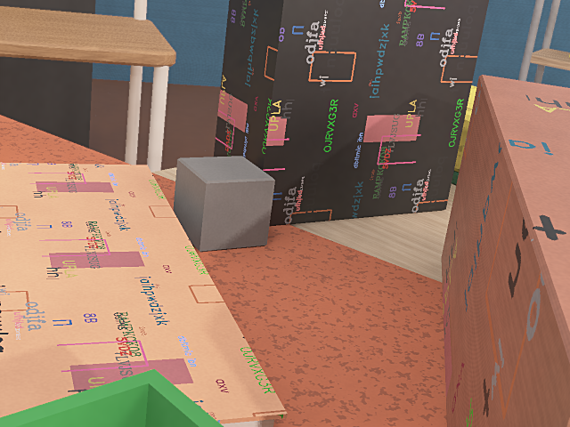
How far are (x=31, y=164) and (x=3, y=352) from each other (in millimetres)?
127

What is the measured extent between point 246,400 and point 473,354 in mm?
47

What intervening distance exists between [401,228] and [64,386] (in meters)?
0.175

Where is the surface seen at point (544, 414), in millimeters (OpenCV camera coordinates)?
(31, 24, 101)

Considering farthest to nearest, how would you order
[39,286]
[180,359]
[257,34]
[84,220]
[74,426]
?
[257,34], [84,220], [39,286], [180,359], [74,426]

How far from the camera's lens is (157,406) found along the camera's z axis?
0.121 metres

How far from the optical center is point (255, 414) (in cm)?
16.6

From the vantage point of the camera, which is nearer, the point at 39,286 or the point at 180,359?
the point at 180,359

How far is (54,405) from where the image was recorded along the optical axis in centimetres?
11.4

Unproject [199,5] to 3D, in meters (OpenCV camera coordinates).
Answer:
(-0.346, -0.837, 3.368)

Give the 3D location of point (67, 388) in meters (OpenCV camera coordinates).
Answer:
(-0.043, 0.035, 0.167)

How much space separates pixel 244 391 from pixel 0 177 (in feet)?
0.460

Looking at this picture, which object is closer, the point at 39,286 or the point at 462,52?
the point at 39,286

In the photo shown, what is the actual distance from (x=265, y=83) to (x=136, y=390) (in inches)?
6.91

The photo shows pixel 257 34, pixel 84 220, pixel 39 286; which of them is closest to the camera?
pixel 39 286

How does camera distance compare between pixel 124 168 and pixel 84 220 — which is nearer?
pixel 84 220

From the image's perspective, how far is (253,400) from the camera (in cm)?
17.1

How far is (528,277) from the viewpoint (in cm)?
12.6

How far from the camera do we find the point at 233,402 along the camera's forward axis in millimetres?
169

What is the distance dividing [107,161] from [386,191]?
0.115 meters

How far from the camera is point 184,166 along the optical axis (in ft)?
0.902

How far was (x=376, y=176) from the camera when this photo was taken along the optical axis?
0.314 metres

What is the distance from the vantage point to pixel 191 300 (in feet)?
0.686
